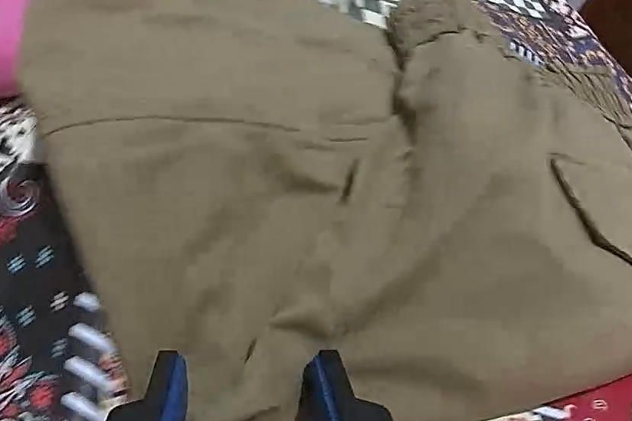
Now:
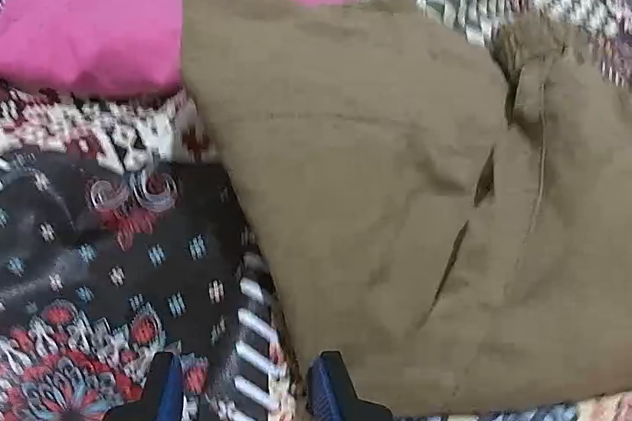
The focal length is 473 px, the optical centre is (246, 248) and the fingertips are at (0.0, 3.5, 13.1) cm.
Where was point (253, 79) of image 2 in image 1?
[89, 78]
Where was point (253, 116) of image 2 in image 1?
[82, 119]
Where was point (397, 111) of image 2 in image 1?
[245, 107]
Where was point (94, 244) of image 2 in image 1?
out of view
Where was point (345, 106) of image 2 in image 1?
[190, 102]
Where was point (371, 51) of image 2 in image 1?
[231, 41]
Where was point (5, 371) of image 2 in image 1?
out of view
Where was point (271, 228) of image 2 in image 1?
[94, 240]
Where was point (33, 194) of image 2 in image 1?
out of view
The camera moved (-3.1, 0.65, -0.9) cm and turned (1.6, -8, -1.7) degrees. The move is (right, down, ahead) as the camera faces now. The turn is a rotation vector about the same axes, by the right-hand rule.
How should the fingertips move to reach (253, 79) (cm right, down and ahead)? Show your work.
Match in image 1: (89, 78)
Lens distortion: too large to triangulate
Depth by eye ≈ 14.9 cm
Right of the camera ≈ 0.2 cm
Down from the camera ≈ -5.6 cm
From the fingertips = (right, down, depth) - fingertips = (0.2, -5.6, 14.9) - (0.0, 3.5, 13.1) = (0.2, -9.1, 1.8) cm
Between the fingers? no
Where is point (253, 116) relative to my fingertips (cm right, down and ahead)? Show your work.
Match in image 1: (82, 119)
Lens distortion: too large to triangulate
Depth by eye ≈ 14.5 cm
Right of the camera ≈ 0.2 cm
Down from the camera ≈ -4.2 cm
From the fingertips = (right, down, depth) - fingertips = (0.2, -4.2, 14.5) - (0.0, 3.5, 13.1) = (0.2, -7.7, 1.4) cm
Between the fingers? no
